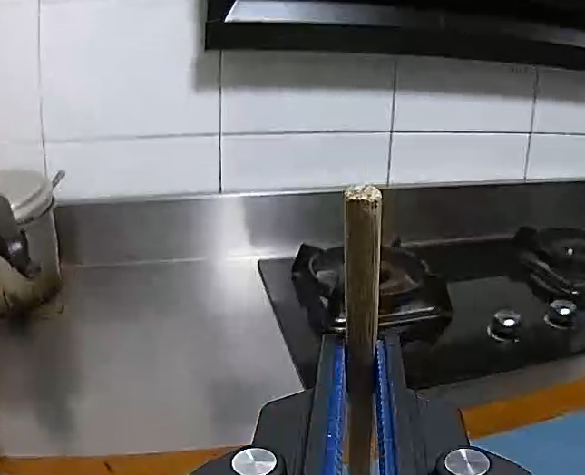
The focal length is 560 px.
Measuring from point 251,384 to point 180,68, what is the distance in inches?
21.98

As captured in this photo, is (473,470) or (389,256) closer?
(473,470)

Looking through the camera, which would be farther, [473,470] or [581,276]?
[581,276]

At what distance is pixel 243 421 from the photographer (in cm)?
62.0

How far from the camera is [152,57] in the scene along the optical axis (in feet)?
3.019

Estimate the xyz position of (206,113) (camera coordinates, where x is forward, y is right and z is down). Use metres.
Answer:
(0.976, -0.156, -0.219)

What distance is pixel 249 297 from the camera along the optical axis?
2.965ft

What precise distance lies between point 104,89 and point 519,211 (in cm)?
88.0

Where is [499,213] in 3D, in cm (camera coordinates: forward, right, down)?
(113.8, 44.0, -5.0)

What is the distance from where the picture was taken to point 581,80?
1.095 m

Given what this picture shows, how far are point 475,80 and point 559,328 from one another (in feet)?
1.740

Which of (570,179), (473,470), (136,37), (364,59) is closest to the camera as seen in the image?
(473,470)

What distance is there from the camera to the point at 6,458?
20.66 inches

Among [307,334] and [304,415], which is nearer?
[304,415]

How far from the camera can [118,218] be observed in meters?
0.991

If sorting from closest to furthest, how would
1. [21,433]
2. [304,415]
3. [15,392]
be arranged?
1. [304,415]
2. [21,433]
3. [15,392]

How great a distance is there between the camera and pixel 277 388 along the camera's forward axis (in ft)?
2.240

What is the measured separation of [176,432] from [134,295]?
347 mm

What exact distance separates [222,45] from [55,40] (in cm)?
30.2

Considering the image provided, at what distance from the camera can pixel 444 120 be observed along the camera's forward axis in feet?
3.507

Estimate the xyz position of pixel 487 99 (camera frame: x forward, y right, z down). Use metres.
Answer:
(1.069, 0.395, -0.283)

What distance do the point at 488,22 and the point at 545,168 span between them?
38.1 centimetres

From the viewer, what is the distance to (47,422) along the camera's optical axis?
1.946 ft
